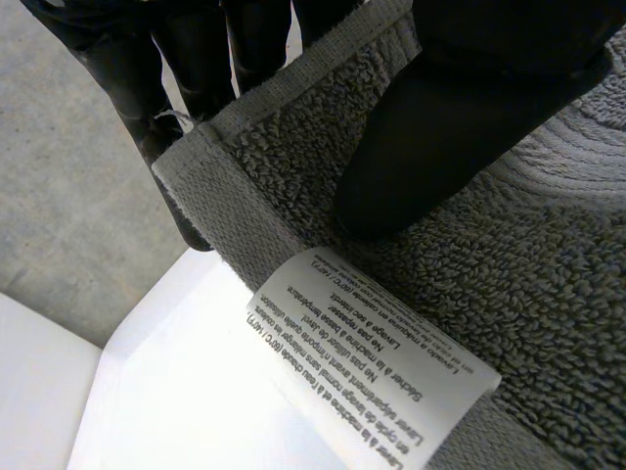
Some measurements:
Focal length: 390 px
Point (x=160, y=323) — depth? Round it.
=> Around 17 inches
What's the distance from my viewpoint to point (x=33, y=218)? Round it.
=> Around 19 inches
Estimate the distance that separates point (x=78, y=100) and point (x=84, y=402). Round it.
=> Around 14 inches
